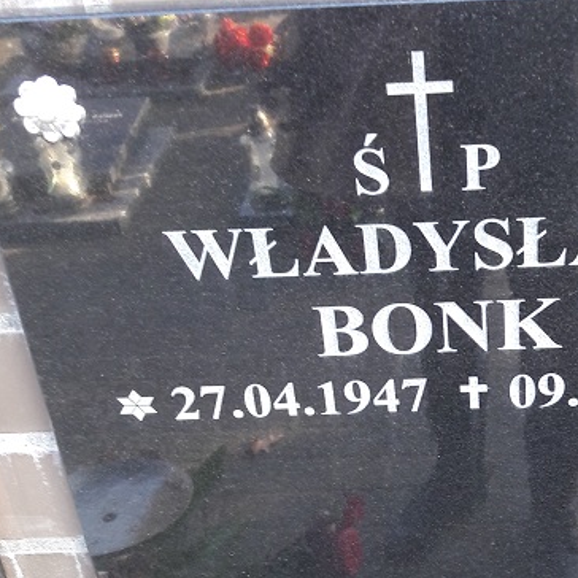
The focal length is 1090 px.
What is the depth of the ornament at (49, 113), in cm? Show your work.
Edges: (13, 109), (85, 109)
Real size ≈ 3.4 cm
Size in the image = 85 - 13 = 72 px
Depth = focal length · real size / size in the image = 1090 · 3.4 / 72 = 51.5 cm
